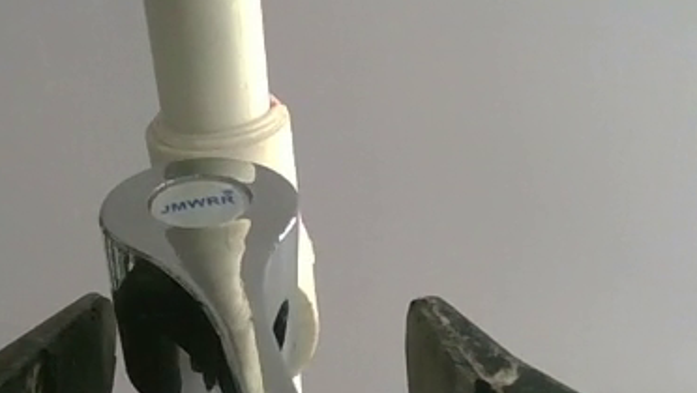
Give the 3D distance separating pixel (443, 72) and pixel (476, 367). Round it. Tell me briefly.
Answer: Straight line: 0.53 m.
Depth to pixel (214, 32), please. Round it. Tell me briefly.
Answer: Pixel (214, 32) sits about 0.16 m away.
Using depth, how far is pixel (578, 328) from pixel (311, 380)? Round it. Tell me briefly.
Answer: Best guess: 0.24 m.
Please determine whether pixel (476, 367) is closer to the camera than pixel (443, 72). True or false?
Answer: True
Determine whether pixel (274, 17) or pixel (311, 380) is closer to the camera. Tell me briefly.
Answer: Pixel (274, 17) is closer to the camera.
